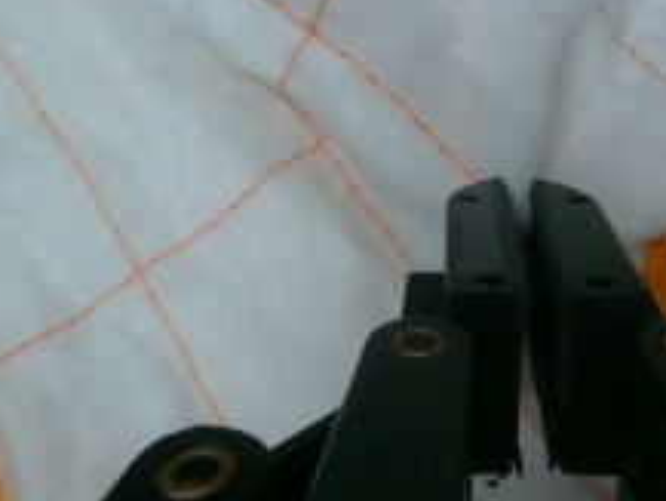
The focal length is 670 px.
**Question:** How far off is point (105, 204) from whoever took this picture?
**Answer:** Roughly 16.8 cm.

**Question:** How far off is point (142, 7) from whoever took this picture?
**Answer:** Roughly 18.6 cm.

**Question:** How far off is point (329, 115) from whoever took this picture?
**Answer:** Roughly 14.9 cm.

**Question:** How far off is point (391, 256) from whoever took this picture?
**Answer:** Roughly 13.1 cm.

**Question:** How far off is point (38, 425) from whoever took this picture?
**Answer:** Roughly 13.7 cm.

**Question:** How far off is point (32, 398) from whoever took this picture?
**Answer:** Roughly 14.1 cm.

